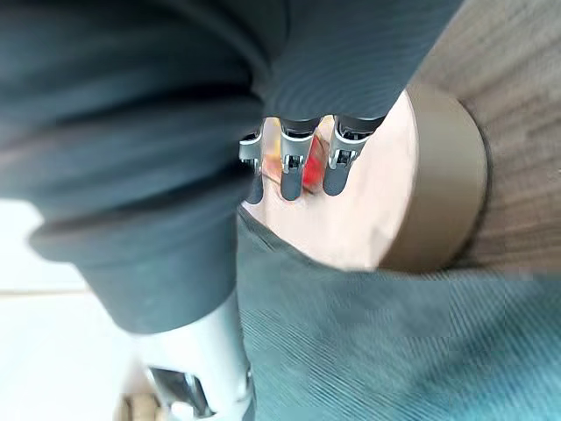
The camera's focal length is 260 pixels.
please estimate depth for the point at x=489, y=67
(in millimeters) 550
What depth would a depth sensor at the camera report for the point at x=157, y=360? (in millimeters) 72
The point at x=346, y=58 is how far from the camera? (in millimeters) 65
